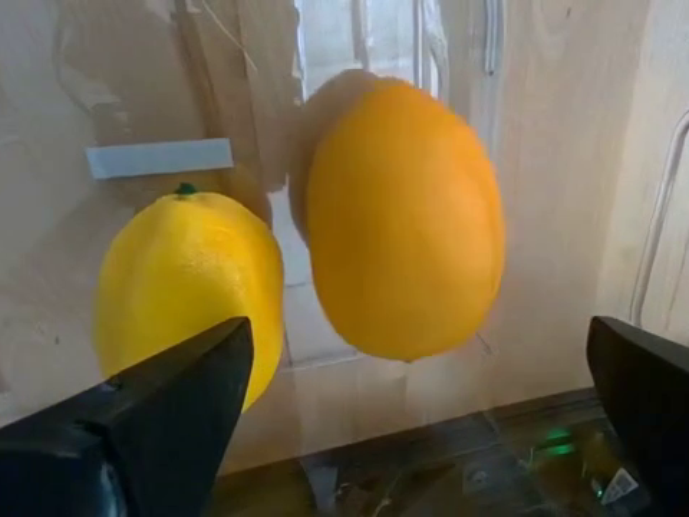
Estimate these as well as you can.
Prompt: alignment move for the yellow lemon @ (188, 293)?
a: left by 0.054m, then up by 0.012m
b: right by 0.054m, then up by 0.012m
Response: a: left by 0.054m, then up by 0.012m

